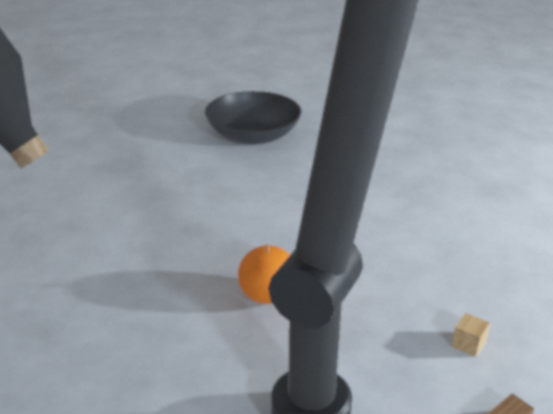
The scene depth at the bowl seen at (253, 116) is 1.139 m.
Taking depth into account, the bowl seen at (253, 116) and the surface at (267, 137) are 0.113 m apart.
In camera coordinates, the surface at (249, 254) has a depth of 0.751 m.
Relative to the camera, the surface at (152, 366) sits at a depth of 0.689 m.
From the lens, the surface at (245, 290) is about 0.747 m away.
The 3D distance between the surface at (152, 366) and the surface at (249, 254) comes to 0.152 m.
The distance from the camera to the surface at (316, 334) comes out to 0.551 m.
